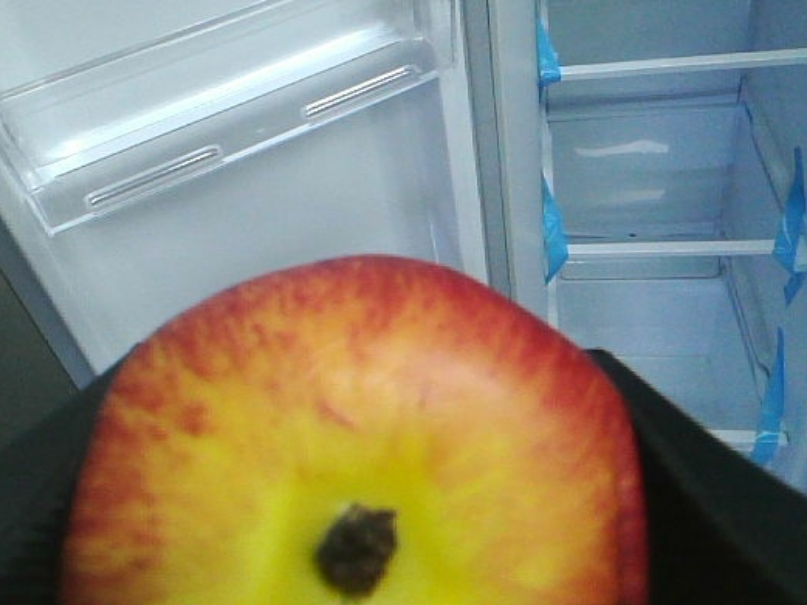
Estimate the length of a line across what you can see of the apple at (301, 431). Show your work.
True span ≈ 6.1 cm
Opposite edges: (95, 431), (631, 431)
Apparent span = 631 - 95 = 536 px
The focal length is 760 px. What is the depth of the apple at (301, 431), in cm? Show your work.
Depth = focal length · true span / apparent span = 760 · 6.1 / 536 = 8.6 cm
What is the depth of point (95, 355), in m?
0.500
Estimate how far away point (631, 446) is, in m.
0.089
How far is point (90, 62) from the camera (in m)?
0.443
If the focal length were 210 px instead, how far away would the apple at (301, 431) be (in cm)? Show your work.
Depth = focal length · true span / apparent span = 210 · 6.1 / 536 = 2.4 cm
